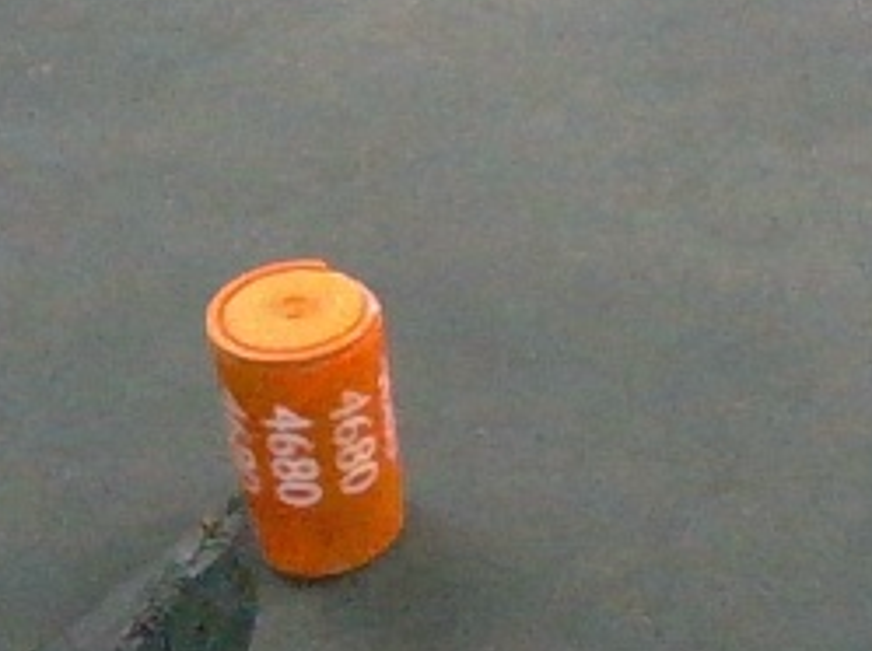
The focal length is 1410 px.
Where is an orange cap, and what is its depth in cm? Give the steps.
Location: (302, 414)
Endpoints: (282, 264), (346, 573)
Size in the image = √((346 - 282)² + (573 - 264)²) = 316 px
Physical size ≈ 9.0 cm
Distance = focal length · physical size / size in the image = 1410 · 9.0 / 316 = 40.2 cm
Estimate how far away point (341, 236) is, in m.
0.57
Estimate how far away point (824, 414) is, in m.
0.47
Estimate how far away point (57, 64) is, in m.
0.71
